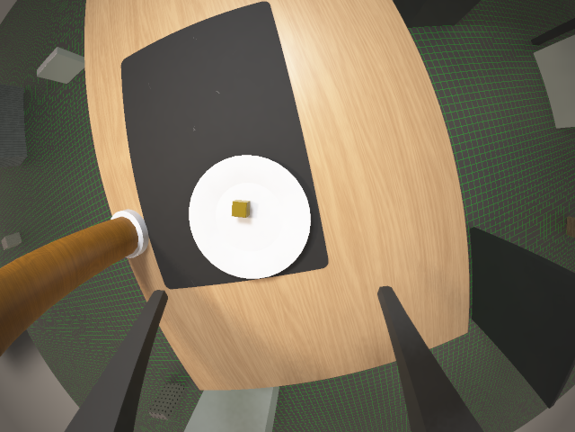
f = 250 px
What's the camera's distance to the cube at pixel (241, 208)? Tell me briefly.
Around 35.5 cm.
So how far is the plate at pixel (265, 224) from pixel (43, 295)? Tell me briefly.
That's roughly 32.2 cm.
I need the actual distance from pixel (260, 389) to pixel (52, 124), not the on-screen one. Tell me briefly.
Roughly 263.2 cm.
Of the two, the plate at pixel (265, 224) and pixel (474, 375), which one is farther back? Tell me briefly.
I think pixel (474, 375).
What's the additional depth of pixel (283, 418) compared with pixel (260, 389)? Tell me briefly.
It's 41.1 cm farther away.
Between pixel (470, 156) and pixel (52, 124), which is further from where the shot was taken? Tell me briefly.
The farther one is pixel (52, 124).
